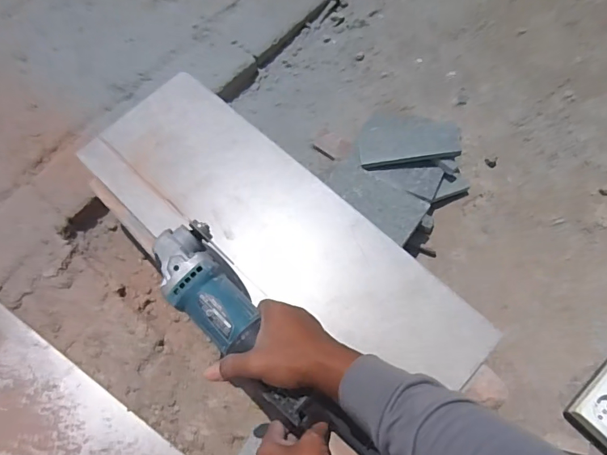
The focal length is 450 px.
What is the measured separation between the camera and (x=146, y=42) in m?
0.839

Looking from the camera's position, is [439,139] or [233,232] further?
[439,139]

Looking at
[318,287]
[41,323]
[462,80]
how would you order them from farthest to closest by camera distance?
[462,80] → [41,323] → [318,287]

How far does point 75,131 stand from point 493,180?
0.700m

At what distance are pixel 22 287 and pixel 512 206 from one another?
0.761m

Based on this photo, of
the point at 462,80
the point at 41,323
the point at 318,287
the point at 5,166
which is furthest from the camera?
the point at 462,80

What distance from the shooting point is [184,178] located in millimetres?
645

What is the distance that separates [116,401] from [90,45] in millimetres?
631

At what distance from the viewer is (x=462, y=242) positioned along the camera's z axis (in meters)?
0.698

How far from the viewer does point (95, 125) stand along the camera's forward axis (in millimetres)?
769

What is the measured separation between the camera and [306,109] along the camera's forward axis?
0.817 meters

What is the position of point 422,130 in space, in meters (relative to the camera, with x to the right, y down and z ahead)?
(0.188, -0.153, 0.714)

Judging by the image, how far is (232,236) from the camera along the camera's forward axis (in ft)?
1.951

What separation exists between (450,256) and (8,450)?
651 mm

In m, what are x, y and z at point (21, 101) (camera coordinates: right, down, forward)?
(-0.492, -0.219, 0.790)

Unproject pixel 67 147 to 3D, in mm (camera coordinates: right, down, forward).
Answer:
(-392, -132, 753)

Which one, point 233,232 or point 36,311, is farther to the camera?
point 36,311

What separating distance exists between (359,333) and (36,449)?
1.426 feet

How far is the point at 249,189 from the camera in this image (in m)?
0.624

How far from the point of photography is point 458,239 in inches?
27.60

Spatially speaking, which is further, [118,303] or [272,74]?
[272,74]

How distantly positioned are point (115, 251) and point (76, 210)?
3.37 inches

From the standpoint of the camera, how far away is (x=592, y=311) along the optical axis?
2.120ft
